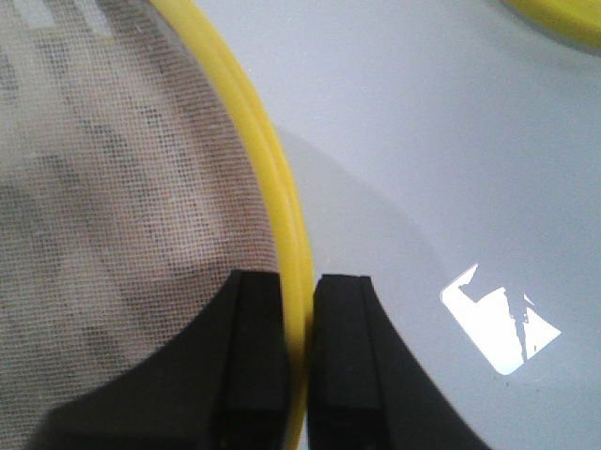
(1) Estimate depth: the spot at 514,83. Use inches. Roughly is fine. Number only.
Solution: 10
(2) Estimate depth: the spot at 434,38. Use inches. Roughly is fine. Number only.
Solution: 10
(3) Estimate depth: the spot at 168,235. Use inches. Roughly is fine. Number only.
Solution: 6
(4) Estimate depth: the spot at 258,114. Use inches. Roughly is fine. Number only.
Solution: 4
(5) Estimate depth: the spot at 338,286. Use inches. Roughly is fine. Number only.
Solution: 4
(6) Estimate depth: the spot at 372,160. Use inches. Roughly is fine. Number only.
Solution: 10
